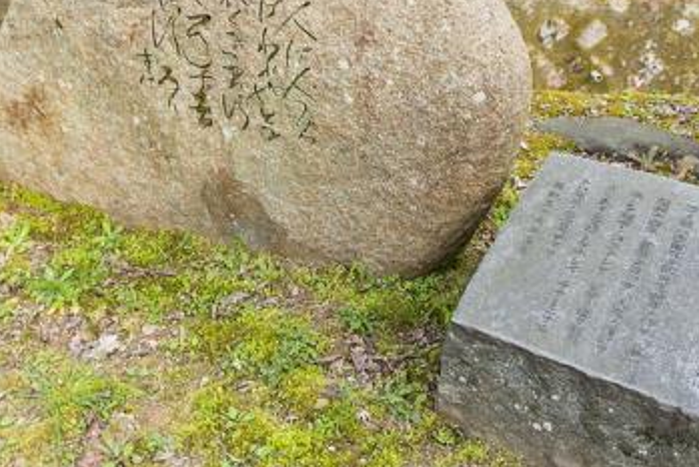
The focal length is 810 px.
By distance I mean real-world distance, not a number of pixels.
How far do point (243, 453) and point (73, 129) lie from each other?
1810 mm

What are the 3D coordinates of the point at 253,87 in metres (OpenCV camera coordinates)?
(-0.40, -0.61, 3.33)

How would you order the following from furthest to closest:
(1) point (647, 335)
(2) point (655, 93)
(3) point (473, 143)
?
(2) point (655, 93) → (3) point (473, 143) → (1) point (647, 335)

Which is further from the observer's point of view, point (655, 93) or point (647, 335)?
point (655, 93)

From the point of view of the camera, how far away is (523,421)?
2.81 m

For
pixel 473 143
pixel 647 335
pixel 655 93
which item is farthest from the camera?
pixel 655 93

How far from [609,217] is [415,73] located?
89 cm

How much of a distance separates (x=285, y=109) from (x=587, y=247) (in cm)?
129

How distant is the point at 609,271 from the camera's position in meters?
2.84

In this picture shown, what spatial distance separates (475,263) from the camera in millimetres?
3691

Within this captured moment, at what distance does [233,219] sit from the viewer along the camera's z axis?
3.68 m

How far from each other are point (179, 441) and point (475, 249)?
5.25 ft

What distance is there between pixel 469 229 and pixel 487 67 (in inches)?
29.4

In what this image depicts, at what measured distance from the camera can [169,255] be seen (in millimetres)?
3747

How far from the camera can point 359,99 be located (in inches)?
124

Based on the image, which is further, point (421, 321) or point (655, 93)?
point (655, 93)

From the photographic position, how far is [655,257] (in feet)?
9.46

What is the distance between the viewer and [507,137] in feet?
10.4

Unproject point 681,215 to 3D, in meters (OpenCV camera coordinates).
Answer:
(1.21, -0.07, 3.04)

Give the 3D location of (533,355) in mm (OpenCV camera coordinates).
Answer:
(574, 378, 2618)

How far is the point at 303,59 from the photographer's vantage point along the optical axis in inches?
126

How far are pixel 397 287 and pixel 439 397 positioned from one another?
69 cm
